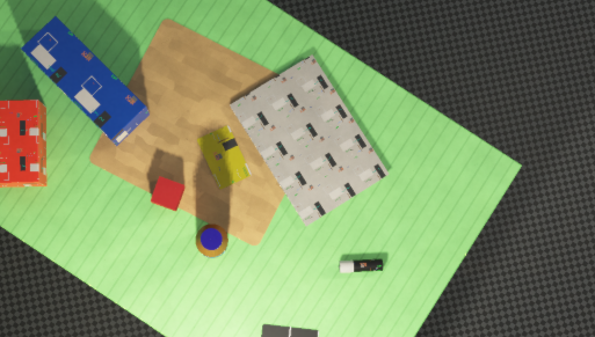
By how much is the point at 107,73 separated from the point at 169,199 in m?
0.207

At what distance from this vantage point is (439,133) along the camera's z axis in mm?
1436

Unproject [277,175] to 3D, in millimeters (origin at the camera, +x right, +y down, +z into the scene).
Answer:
(-30, 11, 1398)

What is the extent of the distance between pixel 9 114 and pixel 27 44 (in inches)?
4.14

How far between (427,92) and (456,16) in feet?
0.623

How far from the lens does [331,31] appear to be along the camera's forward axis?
6.932 ft

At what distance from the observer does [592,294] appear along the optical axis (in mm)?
2089

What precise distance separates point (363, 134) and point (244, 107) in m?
0.188

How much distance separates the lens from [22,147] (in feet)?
4.331

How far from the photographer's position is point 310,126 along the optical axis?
1411 mm

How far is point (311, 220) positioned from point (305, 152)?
10.5cm

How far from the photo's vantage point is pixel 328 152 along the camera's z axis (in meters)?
1.409

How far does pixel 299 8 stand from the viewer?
2114 millimetres

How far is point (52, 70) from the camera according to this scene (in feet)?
4.357

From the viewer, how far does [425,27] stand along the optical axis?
6.994 feet

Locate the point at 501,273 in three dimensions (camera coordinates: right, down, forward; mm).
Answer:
(455, 236, 2078)

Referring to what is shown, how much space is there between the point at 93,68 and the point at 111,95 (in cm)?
4.8

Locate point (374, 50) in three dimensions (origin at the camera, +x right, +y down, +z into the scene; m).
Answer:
(0.174, -0.270, 2.116)
